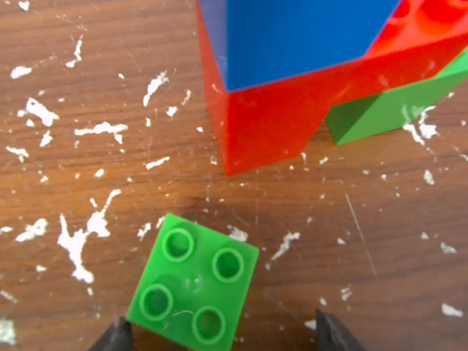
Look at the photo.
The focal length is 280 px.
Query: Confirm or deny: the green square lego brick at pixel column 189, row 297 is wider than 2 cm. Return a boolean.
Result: true
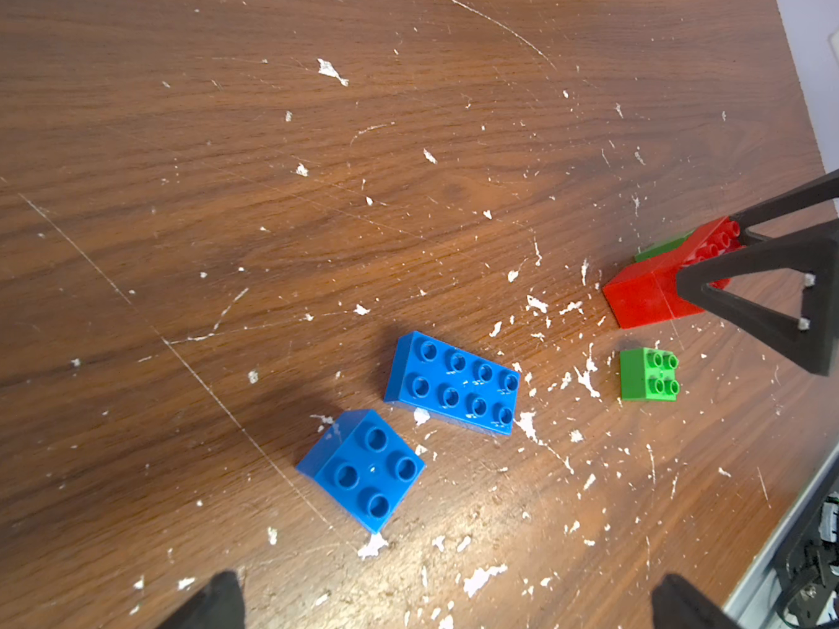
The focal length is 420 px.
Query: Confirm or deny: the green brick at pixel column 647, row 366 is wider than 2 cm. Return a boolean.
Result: true
